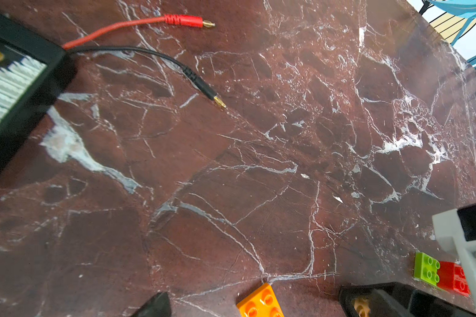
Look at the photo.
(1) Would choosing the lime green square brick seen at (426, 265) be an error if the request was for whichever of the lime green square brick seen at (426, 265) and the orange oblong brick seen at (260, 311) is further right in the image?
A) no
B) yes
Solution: A
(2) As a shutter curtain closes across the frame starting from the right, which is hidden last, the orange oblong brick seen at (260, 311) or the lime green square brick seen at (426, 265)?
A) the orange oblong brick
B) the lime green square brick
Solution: A
